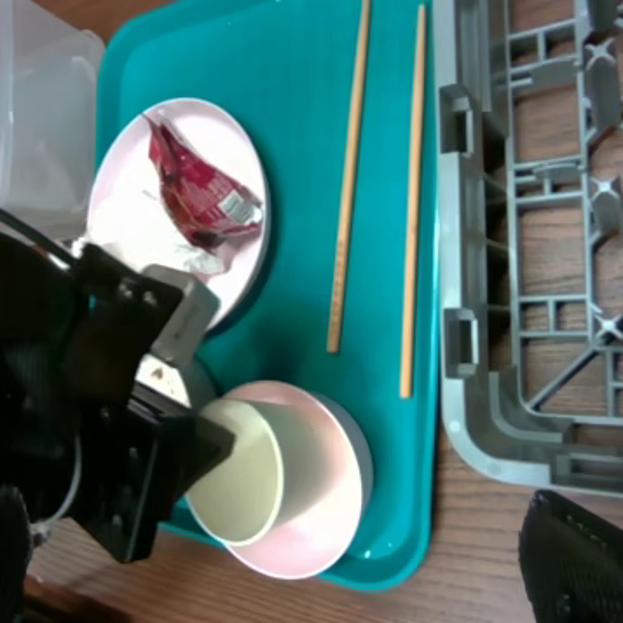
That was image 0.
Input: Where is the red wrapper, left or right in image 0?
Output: Left
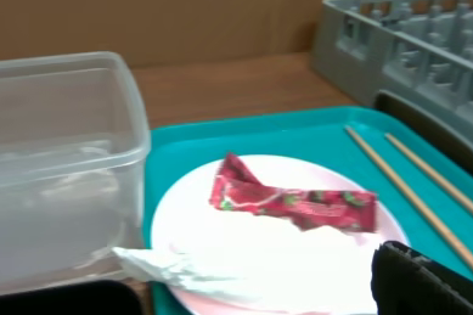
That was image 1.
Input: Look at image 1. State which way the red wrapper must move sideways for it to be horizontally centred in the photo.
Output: Left
